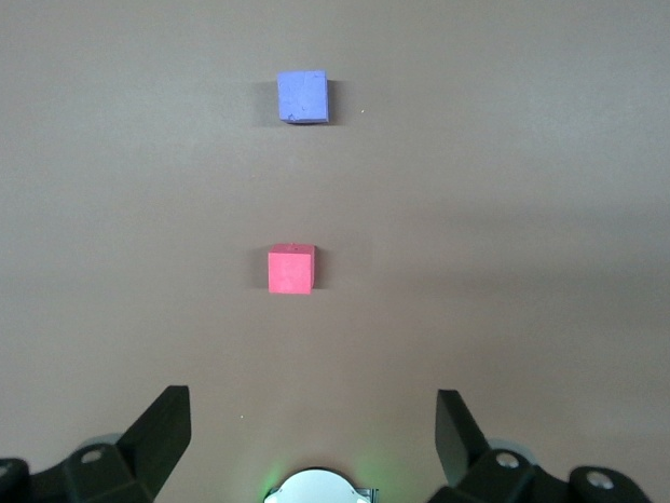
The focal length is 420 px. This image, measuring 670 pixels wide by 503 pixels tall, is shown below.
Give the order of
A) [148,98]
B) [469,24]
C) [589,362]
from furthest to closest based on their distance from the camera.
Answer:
1. [589,362]
2. [148,98]
3. [469,24]

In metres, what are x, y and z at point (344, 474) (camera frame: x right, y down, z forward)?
(0.017, 0.393, 0.730)

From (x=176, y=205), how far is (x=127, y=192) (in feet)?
0.247

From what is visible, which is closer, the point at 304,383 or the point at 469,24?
the point at 469,24

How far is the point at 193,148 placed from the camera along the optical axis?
613 millimetres

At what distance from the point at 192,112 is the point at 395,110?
0.953 ft

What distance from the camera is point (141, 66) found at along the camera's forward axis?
0.591m

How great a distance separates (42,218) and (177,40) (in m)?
0.341

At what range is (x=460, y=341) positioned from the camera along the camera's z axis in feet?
2.187

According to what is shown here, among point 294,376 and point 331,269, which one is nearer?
point 331,269

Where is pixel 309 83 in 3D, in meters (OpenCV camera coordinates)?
(-0.033, -0.213, 0.531)

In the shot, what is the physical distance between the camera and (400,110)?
1.942ft

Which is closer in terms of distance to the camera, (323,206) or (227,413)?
(323,206)

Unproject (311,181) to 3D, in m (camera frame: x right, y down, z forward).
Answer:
(-0.035, -0.103, 0.618)

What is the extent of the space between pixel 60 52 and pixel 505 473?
73.0cm

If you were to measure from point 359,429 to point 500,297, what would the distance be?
1.056 ft

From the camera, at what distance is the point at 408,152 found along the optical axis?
60.4cm

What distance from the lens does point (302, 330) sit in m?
0.672

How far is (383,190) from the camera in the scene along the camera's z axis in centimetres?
61.8

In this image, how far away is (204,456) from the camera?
2.402ft

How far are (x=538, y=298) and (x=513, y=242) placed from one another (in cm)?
10.2

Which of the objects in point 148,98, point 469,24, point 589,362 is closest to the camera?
point 469,24

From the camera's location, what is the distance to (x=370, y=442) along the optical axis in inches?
28.09
